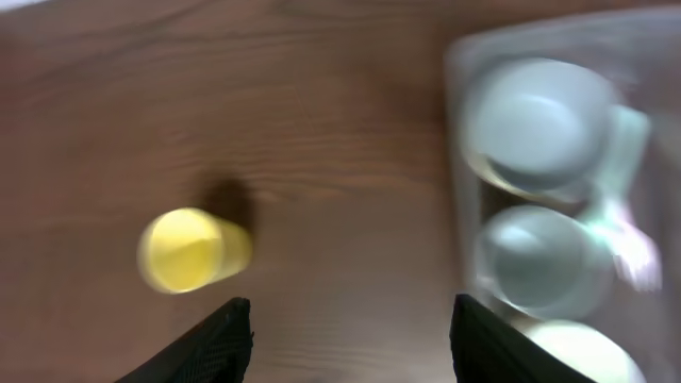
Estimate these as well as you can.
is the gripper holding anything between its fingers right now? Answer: No, it's empty
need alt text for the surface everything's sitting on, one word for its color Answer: Brown
Please report how much more distance separates the camera from the spot at 127,47 than from the yellow cup at 192,248. Measure in millimeters. Roughly is fine. Write numbers in words. Answer: one hundred twenty-four millimetres
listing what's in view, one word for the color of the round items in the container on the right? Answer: White
